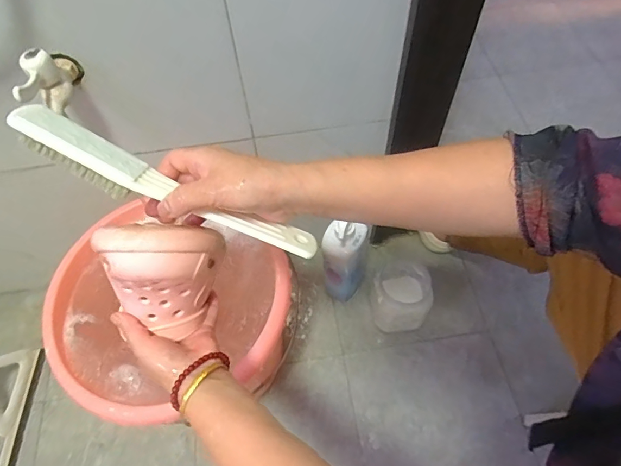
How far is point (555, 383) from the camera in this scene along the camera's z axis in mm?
822

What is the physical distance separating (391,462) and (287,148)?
0.587m

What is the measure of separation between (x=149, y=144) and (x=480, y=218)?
0.497m

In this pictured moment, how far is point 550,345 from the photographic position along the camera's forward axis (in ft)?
2.818

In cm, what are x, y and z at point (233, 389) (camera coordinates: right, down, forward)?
(-6.9, 13.9, 38.1)

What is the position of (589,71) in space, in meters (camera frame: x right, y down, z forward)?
(0.840, -0.487, 1.301)

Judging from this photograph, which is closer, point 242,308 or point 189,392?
point 189,392

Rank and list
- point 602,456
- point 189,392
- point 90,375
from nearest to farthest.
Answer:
1. point 189,392
2. point 602,456
3. point 90,375

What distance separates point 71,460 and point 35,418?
4.50 inches

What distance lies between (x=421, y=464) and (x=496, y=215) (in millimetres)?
626

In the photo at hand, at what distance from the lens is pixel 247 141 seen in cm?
66.6

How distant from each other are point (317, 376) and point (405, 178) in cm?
62.4

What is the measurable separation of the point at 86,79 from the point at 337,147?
0.376 m

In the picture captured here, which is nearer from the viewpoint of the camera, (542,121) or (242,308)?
(242,308)

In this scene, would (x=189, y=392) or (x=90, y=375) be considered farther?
(x=90, y=375)

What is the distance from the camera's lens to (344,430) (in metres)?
0.800

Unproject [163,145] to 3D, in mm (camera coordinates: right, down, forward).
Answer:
(-222, -132, 642)

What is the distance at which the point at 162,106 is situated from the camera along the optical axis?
0.594 meters

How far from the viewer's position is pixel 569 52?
1.329 m

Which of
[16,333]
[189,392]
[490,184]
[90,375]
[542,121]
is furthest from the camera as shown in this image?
[542,121]

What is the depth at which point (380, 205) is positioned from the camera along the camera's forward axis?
0.334 m

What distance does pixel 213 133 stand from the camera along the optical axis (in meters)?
0.643

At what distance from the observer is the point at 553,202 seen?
30.4 cm
